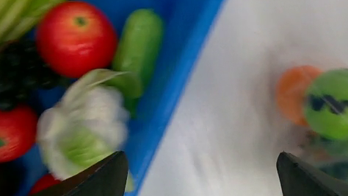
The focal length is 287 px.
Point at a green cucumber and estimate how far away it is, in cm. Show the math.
Location: (137, 49)
Edge pixels: (123, 97), (150, 8)
Apparent span = √((150 − 123)² + (97 − 8)²) = 93 px
Physical span ≈ 11.1 cm
Depth = focal length × physical span ÷ apparent span = 287 × 11.1 ÷ 93 = 34.3 cm
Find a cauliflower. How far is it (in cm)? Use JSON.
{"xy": [83, 130], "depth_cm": 26.4}
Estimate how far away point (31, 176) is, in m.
0.34
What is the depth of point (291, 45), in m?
0.44
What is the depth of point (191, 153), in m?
0.41
